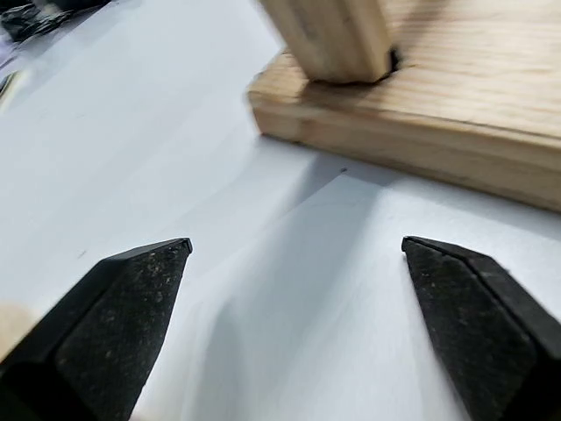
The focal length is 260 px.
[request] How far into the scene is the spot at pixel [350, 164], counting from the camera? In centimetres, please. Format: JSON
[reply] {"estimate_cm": 13.2}
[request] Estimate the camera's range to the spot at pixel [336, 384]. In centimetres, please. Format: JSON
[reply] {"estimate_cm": 8.5}
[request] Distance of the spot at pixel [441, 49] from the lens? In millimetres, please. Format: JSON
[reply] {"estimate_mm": 115}
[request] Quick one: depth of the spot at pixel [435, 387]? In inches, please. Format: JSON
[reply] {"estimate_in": 3.1}
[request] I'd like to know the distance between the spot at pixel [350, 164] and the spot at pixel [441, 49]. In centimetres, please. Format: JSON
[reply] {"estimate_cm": 6.0}
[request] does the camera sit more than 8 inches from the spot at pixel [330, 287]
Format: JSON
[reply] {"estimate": false}
